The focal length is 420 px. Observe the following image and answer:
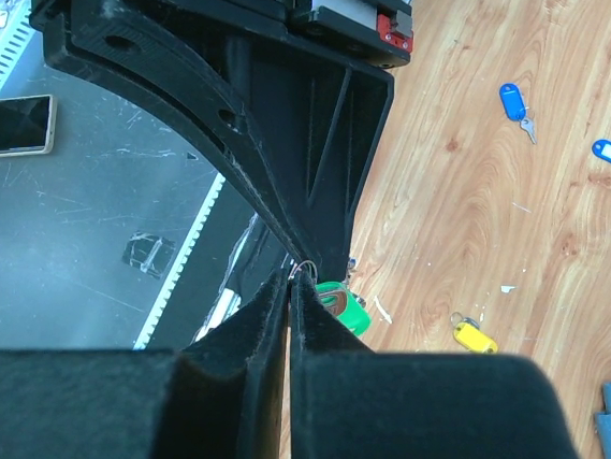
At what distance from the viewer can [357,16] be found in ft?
0.39

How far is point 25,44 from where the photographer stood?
22.56 inches

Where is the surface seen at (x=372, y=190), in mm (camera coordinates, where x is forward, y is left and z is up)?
(491, -78, 45)

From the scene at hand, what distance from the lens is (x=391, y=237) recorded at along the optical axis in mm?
478

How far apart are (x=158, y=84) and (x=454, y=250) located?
0.42 meters

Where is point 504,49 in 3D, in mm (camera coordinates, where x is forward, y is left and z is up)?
(509, -246, 222)

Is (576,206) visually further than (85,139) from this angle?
No

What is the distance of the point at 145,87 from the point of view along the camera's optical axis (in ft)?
0.37

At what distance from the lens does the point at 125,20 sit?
85 millimetres

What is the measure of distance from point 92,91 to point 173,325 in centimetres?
32.5

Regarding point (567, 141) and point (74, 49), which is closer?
point (74, 49)

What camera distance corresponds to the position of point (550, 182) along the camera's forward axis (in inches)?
18.61

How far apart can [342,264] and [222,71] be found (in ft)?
0.29

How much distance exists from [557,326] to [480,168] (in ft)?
0.63

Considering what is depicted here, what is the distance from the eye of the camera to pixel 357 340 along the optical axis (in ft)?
0.28

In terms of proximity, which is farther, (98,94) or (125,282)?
(98,94)

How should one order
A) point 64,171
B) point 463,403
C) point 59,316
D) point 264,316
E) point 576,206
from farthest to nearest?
point 64,171 > point 59,316 > point 576,206 > point 264,316 > point 463,403

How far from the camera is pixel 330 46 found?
12.2cm

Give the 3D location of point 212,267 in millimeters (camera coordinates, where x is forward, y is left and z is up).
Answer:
(489, 109, -44)

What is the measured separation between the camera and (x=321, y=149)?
5.64 inches

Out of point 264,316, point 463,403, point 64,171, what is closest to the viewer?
point 463,403

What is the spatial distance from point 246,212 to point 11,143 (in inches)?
12.82

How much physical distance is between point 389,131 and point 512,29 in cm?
20.5
